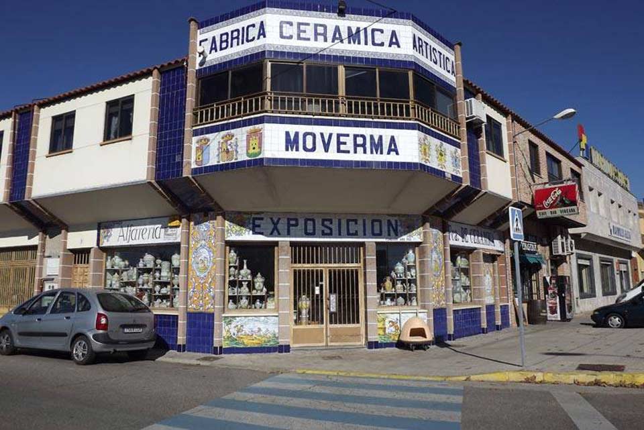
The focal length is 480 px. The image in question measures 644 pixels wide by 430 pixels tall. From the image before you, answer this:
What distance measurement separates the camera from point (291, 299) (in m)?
12.5

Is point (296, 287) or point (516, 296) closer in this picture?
point (296, 287)

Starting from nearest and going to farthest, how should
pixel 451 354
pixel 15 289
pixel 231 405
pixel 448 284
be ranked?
pixel 231 405 → pixel 451 354 → pixel 448 284 → pixel 15 289

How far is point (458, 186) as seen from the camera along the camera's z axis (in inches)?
519

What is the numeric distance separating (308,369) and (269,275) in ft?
11.7

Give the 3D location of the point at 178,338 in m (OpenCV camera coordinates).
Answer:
(-3.76, 3.23, 12.44)

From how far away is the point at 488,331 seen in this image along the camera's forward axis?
15.7 metres

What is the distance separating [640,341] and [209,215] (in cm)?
1187

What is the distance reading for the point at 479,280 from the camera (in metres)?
15.7

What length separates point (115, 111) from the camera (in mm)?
14000

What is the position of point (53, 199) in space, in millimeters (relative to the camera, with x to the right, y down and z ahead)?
(-8177, -470, 14484)

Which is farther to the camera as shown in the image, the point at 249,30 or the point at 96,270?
the point at 96,270

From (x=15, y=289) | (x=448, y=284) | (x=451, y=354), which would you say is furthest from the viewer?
(x=15, y=289)

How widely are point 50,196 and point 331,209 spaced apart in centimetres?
862

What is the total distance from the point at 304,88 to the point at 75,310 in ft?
23.9

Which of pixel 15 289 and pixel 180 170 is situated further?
pixel 15 289

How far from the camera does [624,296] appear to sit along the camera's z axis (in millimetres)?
18906

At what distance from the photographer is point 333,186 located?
12.0 meters

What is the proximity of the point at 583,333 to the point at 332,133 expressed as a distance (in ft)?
33.5

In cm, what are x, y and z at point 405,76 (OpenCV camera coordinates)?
(218, -360, 1241)

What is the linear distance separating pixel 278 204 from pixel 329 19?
4.94 metres

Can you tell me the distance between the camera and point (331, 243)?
13016 mm

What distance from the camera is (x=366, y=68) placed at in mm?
12250
